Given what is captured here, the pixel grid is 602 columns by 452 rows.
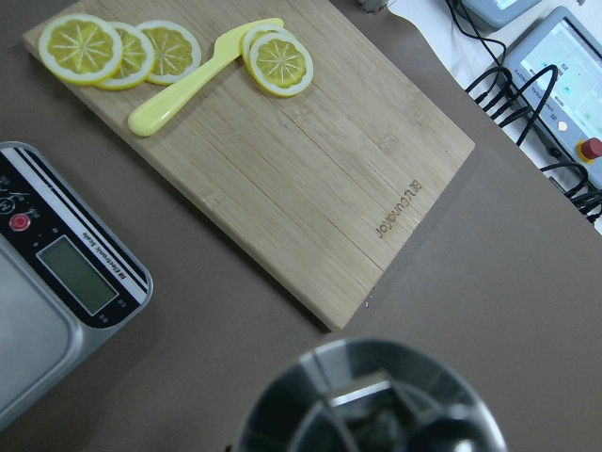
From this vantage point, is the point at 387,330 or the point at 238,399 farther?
the point at 387,330

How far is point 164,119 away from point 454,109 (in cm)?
29.3

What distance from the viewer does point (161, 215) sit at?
1.095 feet

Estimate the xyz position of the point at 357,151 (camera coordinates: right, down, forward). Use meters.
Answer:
(0.050, -0.065, 0.387)

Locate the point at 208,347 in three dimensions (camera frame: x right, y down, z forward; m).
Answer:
(-0.069, 0.090, 0.320)

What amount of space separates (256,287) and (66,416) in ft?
0.50

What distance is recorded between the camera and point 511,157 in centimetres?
46.6

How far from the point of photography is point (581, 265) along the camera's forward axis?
0.46 meters

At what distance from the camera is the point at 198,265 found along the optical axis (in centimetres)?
33.3

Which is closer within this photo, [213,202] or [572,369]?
[213,202]

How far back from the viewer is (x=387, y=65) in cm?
42.4

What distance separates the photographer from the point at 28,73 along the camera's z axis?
0.33 m

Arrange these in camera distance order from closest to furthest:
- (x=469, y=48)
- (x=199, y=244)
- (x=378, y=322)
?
(x=199, y=244) → (x=378, y=322) → (x=469, y=48)

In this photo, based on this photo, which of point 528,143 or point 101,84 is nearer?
point 101,84

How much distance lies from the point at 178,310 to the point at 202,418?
0.08 metres

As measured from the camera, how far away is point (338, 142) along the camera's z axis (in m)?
0.38

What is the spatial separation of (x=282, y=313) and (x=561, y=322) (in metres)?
0.29

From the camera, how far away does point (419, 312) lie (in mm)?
383

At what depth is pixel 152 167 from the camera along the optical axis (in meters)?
0.34

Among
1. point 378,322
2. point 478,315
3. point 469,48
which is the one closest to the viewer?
point 378,322

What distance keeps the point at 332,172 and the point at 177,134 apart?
13.1cm

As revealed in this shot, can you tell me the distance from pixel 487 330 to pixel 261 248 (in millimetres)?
227

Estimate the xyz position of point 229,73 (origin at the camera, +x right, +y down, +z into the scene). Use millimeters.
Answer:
(-61, -127, 366)
